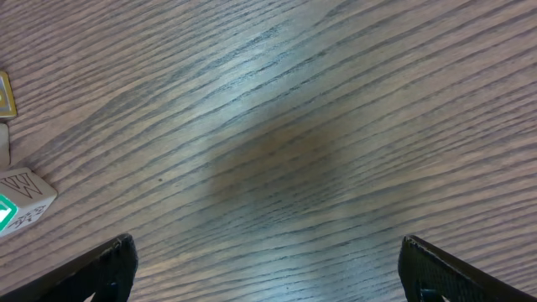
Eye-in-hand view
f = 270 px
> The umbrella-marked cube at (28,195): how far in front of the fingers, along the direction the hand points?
The umbrella-marked cube at (28,195): 3.0 in.
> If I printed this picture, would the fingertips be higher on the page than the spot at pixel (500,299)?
Yep.
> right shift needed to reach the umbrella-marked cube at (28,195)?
Nope.
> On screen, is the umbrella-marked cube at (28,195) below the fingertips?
Nope.
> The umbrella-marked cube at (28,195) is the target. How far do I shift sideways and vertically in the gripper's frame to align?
Move 6.2 in left and 1.2 in down.
